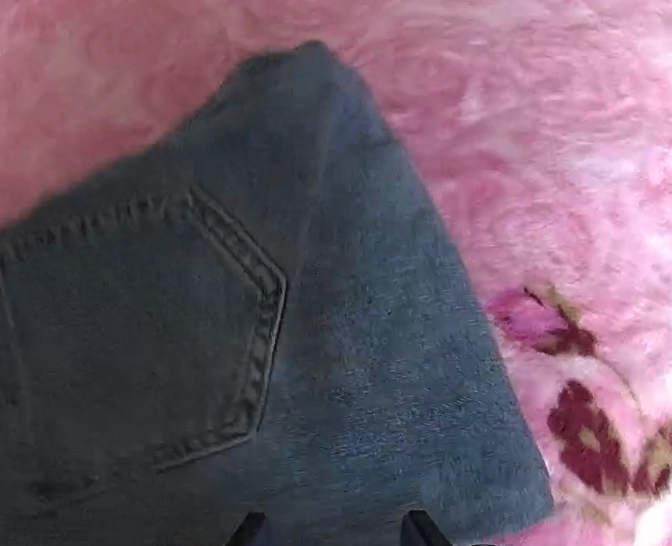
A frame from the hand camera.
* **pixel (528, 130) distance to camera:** 322 mm.
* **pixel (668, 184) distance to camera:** 292 mm.
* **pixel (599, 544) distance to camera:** 195 mm.
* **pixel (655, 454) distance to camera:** 213 mm.
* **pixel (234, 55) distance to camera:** 394 mm.
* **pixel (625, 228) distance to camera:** 279 mm.
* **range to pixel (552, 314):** 253 mm.
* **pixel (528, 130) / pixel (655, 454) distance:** 193 mm.
